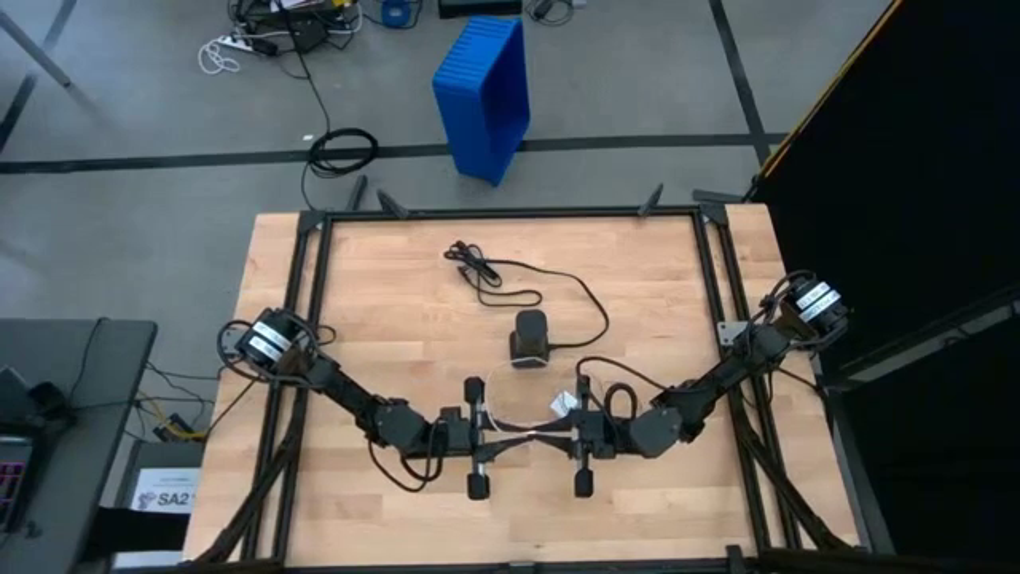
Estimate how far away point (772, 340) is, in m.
0.672
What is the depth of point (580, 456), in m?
0.789
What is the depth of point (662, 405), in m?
0.769
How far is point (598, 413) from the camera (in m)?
0.737
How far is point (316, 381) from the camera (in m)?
0.692
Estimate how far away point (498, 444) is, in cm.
79.6
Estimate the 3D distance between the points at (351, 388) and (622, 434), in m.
0.412
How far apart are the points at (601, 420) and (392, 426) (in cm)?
30.4
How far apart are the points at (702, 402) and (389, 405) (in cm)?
48.4
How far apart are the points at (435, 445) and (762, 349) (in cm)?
49.7
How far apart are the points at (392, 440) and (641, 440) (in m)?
0.351
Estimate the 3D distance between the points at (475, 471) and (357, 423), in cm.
20.4
